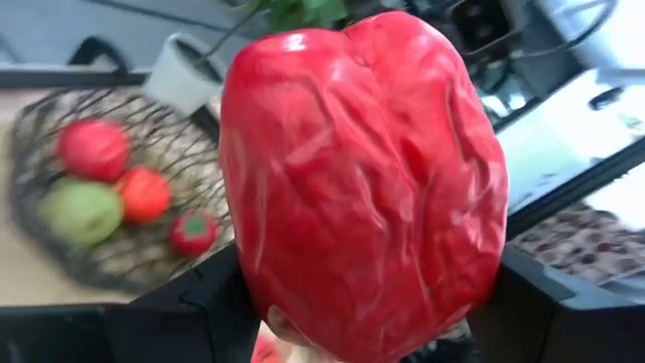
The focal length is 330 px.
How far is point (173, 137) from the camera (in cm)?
54.7
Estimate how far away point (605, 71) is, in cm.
381.9
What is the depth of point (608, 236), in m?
2.194
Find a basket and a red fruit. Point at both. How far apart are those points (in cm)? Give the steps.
Basket: at (131, 263), depth: about 43.4 cm
Red fruit: at (93, 150), depth: about 39.5 cm
Gap across the image: about 14.9 cm
Depth gap = 43.4 - 39.5 = 3.9 cm
Straight-line distance = sqrt(gap across the image^2 + depth gap^2) = sqrt(14.9^2 + 3.9^2) = 15.4 cm
